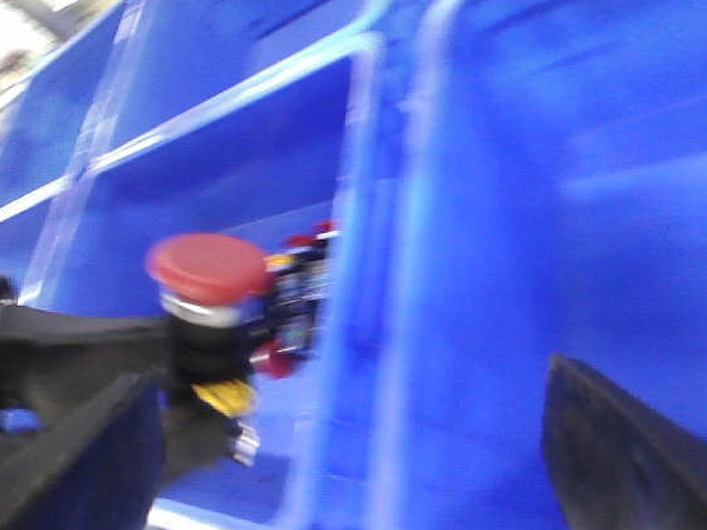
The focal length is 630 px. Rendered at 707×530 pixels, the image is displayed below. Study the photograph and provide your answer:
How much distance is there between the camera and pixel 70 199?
710mm

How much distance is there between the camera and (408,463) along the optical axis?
281 millimetres

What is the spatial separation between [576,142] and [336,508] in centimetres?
30.9

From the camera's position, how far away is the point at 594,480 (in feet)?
0.323

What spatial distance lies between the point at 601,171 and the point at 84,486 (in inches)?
16.77

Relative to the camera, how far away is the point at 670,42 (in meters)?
0.374

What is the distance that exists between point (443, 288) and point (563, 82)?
0.191 metres

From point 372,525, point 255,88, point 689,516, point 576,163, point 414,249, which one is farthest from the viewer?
point 255,88

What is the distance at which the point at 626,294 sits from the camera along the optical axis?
40.2 cm

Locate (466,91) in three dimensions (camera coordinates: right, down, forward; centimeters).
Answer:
(6.7, -10.4, 37.3)

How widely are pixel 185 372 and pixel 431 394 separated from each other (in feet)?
0.446

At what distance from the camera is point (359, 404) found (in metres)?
0.338

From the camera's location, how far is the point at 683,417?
1.173 feet

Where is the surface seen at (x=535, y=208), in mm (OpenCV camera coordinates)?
(119, -37, 414)

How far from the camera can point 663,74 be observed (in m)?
0.401

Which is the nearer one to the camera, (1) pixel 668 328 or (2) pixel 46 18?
(1) pixel 668 328

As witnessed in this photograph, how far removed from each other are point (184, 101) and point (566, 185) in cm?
51.7

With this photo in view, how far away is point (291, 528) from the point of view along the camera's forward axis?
11.86 inches

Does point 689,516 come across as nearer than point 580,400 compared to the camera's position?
Yes

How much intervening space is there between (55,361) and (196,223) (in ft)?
1.731

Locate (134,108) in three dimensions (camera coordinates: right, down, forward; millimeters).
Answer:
(-259, -184, 732)

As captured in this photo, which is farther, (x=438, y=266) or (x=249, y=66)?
(x=249, y=66)

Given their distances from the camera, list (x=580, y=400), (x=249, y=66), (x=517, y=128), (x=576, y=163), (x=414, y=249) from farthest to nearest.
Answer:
(x=249, y=66)
(x=576, y=163)
(x=517, y=128)
(x=414, y=249)
(x=580, y=400)
